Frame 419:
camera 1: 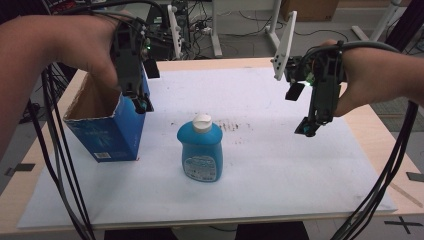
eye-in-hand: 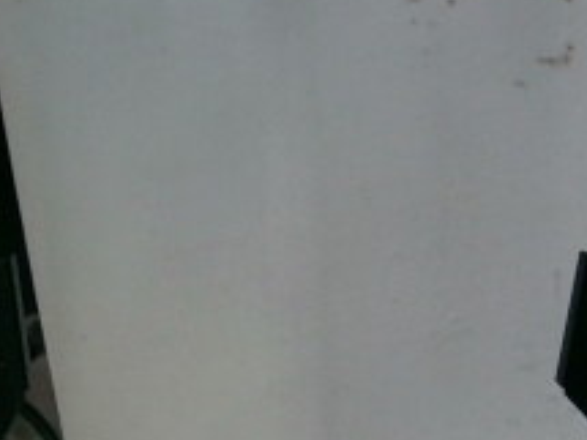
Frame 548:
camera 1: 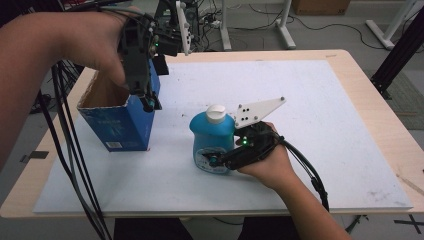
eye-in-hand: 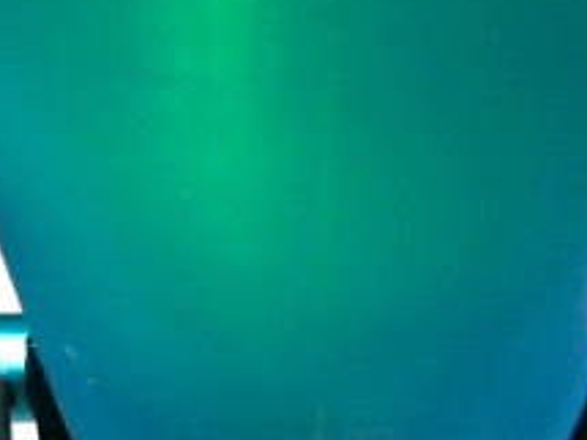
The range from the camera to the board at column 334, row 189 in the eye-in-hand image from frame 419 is 10.4 in.
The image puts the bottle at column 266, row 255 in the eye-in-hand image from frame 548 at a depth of 1.8 in.
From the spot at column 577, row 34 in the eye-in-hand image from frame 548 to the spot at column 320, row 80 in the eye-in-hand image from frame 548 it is 0.6 in.
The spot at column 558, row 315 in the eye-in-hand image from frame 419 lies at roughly 10.9 in from the camera.
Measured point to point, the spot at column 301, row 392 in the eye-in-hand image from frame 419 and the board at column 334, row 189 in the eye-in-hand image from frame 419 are 3.8 in apart.
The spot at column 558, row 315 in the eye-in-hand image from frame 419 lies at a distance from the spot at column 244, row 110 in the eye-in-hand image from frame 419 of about 6.6 in.
